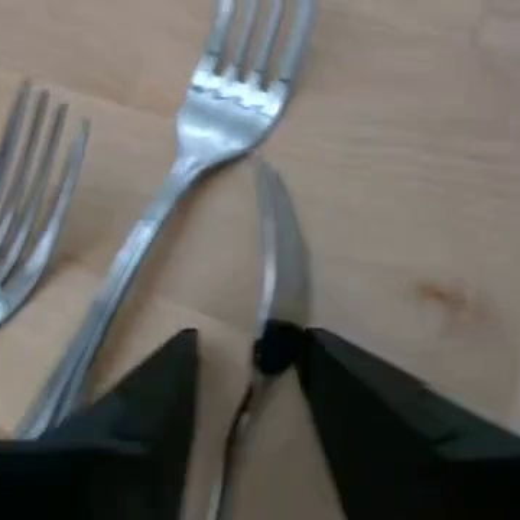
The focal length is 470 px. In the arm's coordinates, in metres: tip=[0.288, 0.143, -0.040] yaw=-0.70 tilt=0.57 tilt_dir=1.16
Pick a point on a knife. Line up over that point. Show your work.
Knife: at (275, 275)
Where the gripper would land: (255, 341)
Offset right in the picture: about 0.006 m
Offset up in the picture: about 0.013 m
Picture right, in the arm's axes = (cos(yaw), sin(yaw)) = (cos(-0.70), sin(-0.70)) = (0.765, -0.644)
Picture up, in the arm's axes = (-sin(yaw), cos(yaw)) = (0.644, 0.765)
Move = offset right * picture right + offset up * picture up = 0.006 * (0.765, -0.644) + 0.013 * (0.644, 0.765) = (0.013, 0.006) m
New position = tip + move = (0.288, 0.143) + (0.013, 0.006) = (0.301, 0.149) m
Distance to move = sqrt(0.013^2 + 0.006^2) = 0.014 m
Lined up before the move (within 0.02 m)? 0.014 < 0.02, so yes
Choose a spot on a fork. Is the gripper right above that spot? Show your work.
Fork: at (179, 188)
Where the gripper would land: (255, 341)
Offset right in the picture: about -0.014 m
Offset up in the picture: about 0.032 m
Picture right, in the arm's axes = (cos(yaw), sin(yaw)) = (cos(-0.70), sin(-0.70)) = (0.765, -0.644)
Picture up, in the arm's axes = (-sin(yaw), cos(yaw)) = (0.644, 0.765)
Move = offset right * picture right + offset up * picture up = -0.014 * (0.765, -0.644) + 0.032 * (0.644, 0.765) = (0.010, 0.033) m
New position = tip + move = (0.288, 0.143) + (0.010, 0.033) = (0.298, 0.176) m
Distance to move = sqrt(0.010^2 + 0.033^2) = 0.034 m
Lined up (within 0.02 m)? 0.034 >= 0.02, so no
